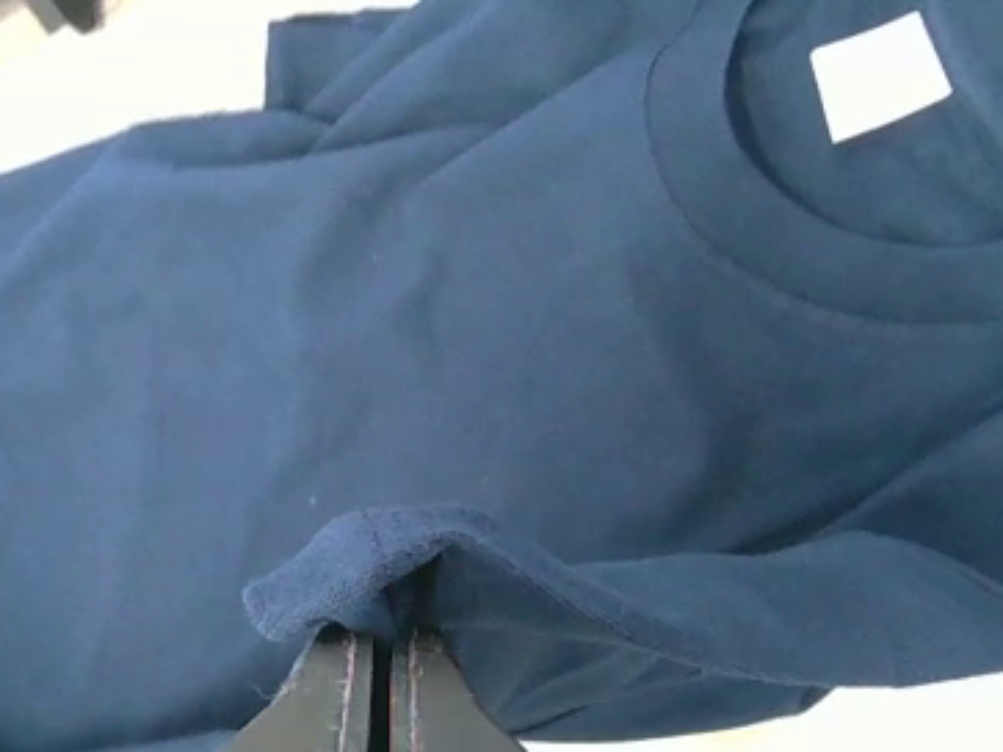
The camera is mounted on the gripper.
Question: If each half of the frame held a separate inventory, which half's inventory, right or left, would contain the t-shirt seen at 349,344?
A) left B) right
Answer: A

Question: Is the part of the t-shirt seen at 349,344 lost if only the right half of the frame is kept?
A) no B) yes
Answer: B

